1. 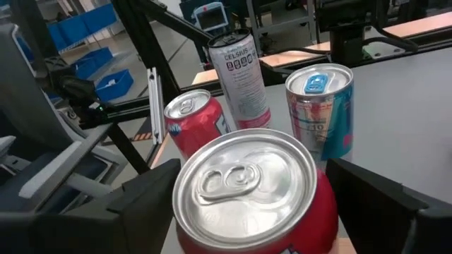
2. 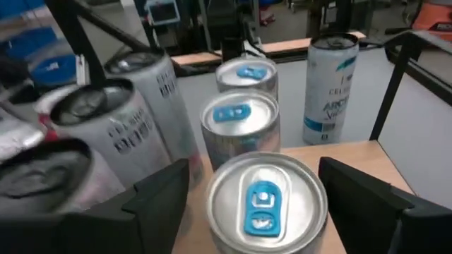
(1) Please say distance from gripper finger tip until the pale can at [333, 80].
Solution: 22.1 centimetres
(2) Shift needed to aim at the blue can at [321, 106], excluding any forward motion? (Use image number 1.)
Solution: Right: 6.1 centimetres, up: 1.1 centimetres
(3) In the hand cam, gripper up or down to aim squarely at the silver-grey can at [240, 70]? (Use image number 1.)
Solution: Up
